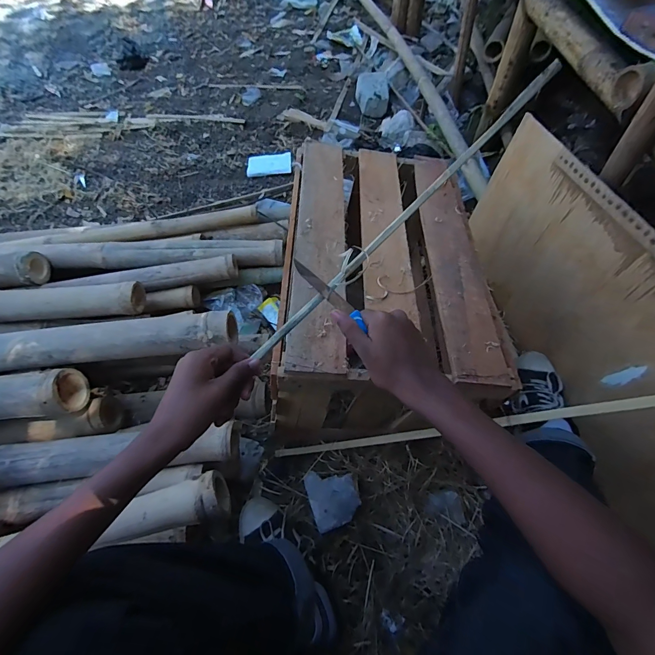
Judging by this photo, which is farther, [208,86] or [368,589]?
[208,86]

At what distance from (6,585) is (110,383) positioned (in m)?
0.73

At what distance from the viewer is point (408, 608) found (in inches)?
25.67

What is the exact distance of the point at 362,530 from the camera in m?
0.71

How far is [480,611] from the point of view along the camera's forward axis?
32.9cm

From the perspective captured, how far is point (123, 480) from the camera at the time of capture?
1.015 ft

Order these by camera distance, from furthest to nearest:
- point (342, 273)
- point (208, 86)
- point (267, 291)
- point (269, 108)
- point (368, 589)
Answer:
point (208, 86), point (269, 108), point (267, 291), point (368, 589), point (342, 273)

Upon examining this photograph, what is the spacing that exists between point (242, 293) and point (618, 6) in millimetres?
1042

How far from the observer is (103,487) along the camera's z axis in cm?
30.2

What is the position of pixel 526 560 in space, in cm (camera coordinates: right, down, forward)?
(17.5, 20.5, 30.8)

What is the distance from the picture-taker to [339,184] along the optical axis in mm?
722

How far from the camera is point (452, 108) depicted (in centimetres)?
141.2

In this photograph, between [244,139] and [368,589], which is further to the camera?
[244,139]

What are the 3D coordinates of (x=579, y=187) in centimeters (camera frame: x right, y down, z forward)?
(50.2, -27.8, 69.6)

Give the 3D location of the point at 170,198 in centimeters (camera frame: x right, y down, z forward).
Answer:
(-59.8, -49.4, 133.5)

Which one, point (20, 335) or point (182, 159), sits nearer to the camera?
point (20, 335)

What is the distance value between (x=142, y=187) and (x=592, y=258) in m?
1.49

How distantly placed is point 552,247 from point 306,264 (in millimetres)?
556

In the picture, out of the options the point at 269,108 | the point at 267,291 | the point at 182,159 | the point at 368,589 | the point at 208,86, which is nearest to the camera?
the point at 368,589

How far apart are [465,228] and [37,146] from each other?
1.85 meters

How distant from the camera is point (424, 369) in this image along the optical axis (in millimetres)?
381

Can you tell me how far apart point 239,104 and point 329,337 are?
1.65 metres

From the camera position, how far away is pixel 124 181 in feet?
4.62
